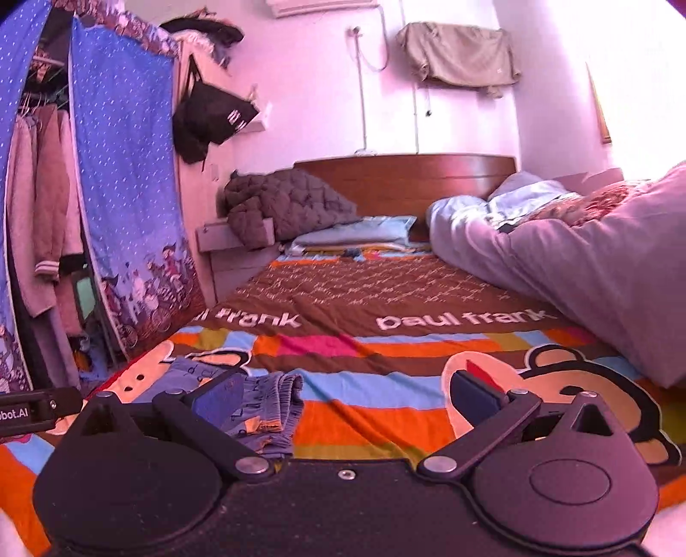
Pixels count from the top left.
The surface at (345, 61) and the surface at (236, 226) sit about 4.7 feet from each other.
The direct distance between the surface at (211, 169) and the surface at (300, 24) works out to 4.4 feet.
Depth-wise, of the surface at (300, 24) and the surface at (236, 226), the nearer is the surface at (236, 226).
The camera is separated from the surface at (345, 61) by 5.9 feet.
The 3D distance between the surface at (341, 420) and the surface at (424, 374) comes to 0.5 feet.
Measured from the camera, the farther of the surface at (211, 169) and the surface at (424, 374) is the surface at (211, 169).
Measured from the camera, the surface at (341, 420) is 1.3 feet away.
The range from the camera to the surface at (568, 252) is 1.8 feet.
